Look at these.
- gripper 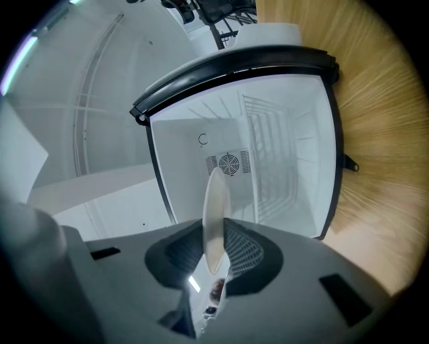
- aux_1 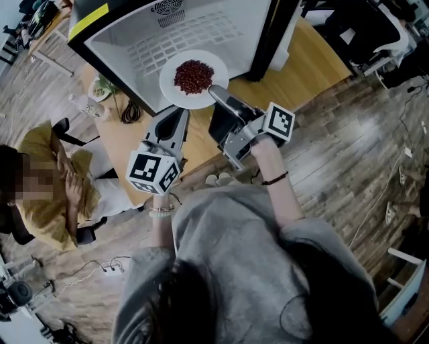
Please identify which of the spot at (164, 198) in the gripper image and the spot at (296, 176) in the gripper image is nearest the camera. the spot at (164, 198) in the gripper image
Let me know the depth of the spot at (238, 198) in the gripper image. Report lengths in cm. 42.0 centimetres
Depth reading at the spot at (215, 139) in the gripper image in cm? 39.5 centimetres
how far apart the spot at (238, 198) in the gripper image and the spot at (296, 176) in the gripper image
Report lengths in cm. 24.4 centimetres
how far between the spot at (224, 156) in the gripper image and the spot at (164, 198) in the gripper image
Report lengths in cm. 26.1 centimetres
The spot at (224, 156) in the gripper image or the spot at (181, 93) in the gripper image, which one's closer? the spot at (181, 93) in the gripper image
